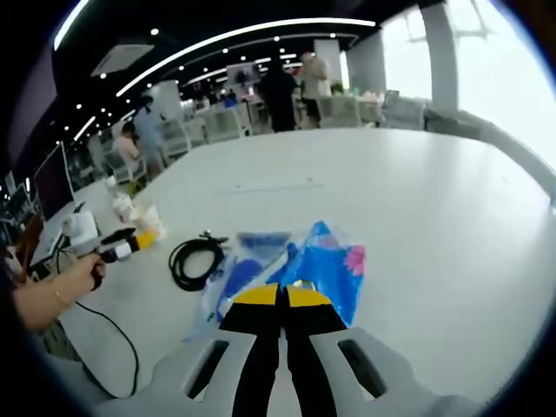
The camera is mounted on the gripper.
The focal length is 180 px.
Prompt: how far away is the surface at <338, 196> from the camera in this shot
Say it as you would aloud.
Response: forty centimetres

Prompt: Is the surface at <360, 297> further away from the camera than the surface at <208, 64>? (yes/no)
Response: no

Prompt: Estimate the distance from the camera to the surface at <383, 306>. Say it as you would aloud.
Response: nineteen centimetres

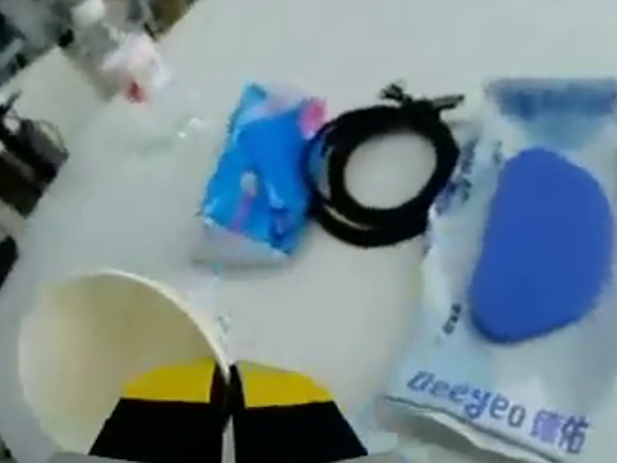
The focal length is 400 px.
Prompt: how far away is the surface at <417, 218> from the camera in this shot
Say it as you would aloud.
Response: twenty-two centimetres

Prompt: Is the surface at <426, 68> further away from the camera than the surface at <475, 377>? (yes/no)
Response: yes

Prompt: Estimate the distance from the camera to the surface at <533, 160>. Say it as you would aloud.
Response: twenty centimetres

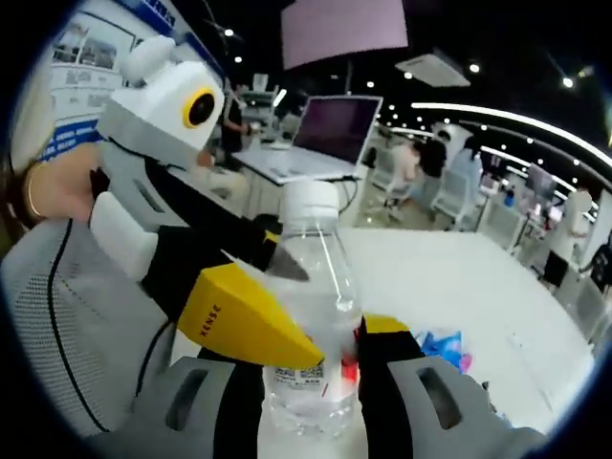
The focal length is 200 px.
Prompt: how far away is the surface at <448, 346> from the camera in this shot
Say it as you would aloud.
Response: nineteen centimetres

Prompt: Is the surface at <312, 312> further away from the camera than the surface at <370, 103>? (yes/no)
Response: no

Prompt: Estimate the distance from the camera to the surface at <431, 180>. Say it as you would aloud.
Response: two hundred thirty-three centimetres

